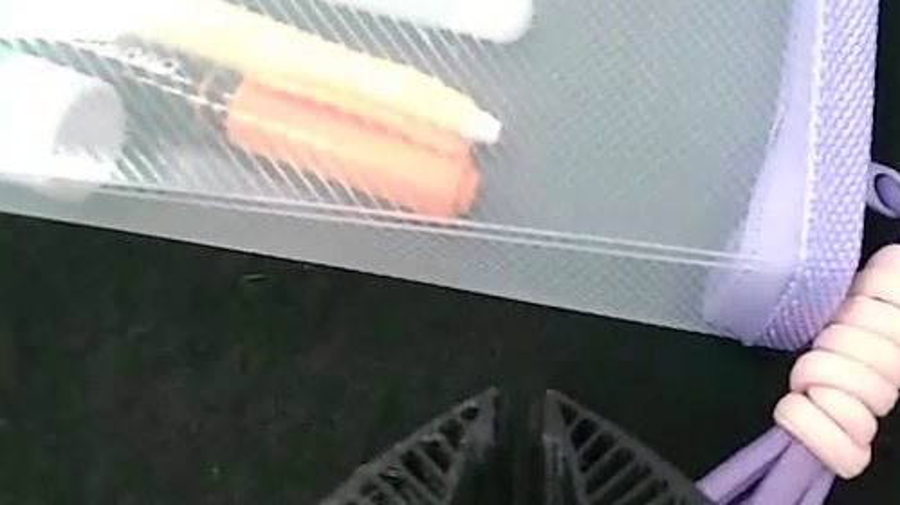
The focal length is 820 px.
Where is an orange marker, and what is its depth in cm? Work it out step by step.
Position in the image: (350, 136)
Edges: (231, 102), (477, 190)
Size in the image = √((477 − 231)² + (190 − 102)²) = 261 px
Physical size ≈ 5.0 cm
Depth = focal length × physical size ÷ size in the image = 820 × 5.0 ÷ 261 = 15.7 cm
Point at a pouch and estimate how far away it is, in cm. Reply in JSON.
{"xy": [594, 83], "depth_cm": 16.3}
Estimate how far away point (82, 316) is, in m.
0.152
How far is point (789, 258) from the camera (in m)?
0.148
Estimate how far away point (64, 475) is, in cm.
14.7
